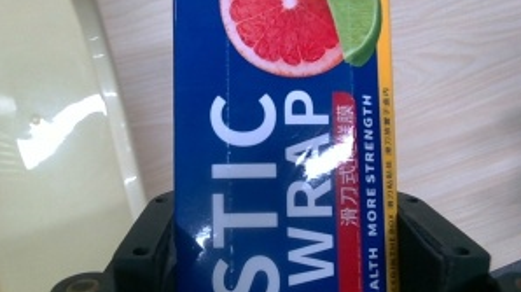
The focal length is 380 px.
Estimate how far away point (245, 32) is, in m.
0.087
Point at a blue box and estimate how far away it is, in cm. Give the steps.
Pixel: (280, 221)
Edge pixels: (175, 195), (395, 192)
Size in the image = √((395 − 175)² + (195 − 192)²) = 220 px
Real size ≈ 5.0 cm
Depth = focal length × real size / size in the image = 380 × 5.0 / 220 = 8.6 cm
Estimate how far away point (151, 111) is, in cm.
34.4
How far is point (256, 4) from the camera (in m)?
0.087
